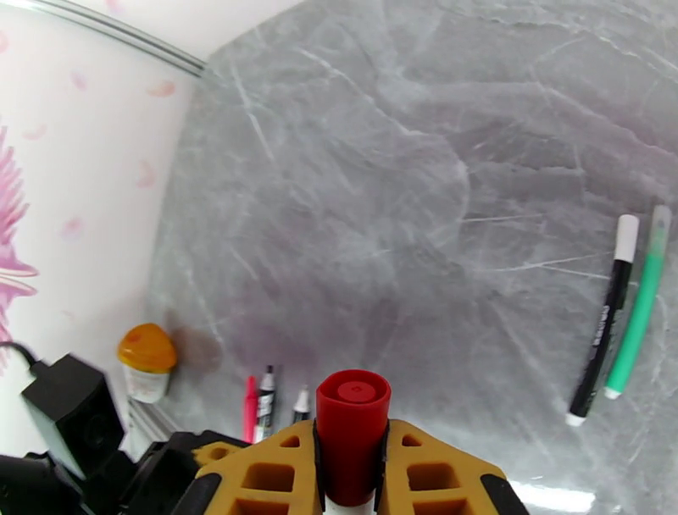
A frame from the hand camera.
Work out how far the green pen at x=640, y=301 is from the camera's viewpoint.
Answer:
~17.0 centimetres.
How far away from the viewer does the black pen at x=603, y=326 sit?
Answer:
~18.2 centimetres.
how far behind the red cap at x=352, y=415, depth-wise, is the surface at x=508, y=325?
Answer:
~16.1 centimetres.
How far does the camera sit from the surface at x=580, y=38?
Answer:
~21.5 centimetres.
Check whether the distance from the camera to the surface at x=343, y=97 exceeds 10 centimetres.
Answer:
Yes.
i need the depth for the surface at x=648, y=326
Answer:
~17.0 centimetres.
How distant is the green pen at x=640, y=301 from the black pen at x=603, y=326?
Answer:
~3.2 centimetres.
